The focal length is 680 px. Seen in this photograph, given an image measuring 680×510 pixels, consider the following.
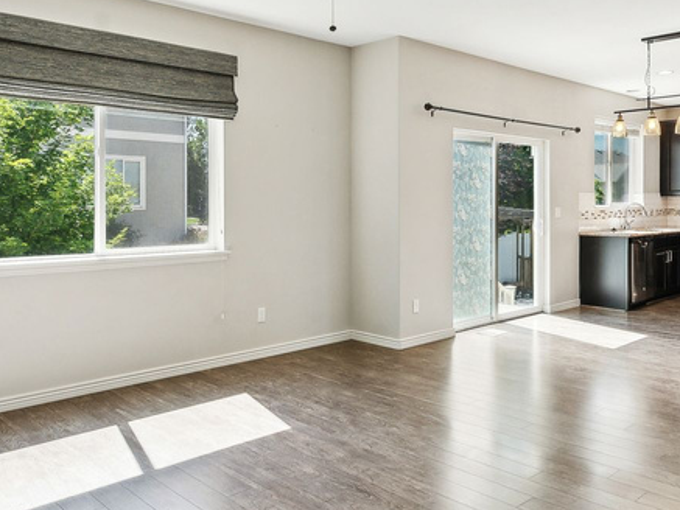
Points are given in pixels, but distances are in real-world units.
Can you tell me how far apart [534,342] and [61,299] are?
3768 millimetres

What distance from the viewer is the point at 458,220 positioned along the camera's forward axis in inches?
249

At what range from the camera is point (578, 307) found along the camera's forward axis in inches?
300

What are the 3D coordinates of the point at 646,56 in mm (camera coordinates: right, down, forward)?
(2846, -1842, 6048)

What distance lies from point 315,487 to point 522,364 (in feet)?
8.28

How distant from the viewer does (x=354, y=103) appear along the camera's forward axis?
19.5 ft

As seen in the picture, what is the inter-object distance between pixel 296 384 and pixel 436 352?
1.38 meters

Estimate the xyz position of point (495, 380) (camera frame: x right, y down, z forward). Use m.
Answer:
(1.09, 0.85, 4.71)

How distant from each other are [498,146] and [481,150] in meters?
0.26

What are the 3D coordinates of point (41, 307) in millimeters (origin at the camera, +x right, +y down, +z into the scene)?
(-1826, 308, 4303)

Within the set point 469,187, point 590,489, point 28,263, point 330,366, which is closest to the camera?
point 590,489

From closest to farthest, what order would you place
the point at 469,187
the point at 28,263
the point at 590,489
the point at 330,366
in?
the point at 590,489 < the point at 28,263 < the point at 330,366 < the point at 469,187

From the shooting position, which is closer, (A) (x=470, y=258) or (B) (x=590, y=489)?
(B) (x=590, y=489)

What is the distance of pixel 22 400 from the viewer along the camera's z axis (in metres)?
4.26

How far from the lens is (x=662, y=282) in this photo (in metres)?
8.13

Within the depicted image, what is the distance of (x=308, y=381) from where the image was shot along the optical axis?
188 inches

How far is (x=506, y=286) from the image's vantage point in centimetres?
706

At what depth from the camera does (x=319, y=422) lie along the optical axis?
3.94 metres

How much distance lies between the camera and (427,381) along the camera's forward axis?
4.71 m

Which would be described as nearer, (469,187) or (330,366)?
(330,366)

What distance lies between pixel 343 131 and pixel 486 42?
1449 millimetres

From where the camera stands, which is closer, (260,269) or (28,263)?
(28,263)

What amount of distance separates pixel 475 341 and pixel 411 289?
2.45ft
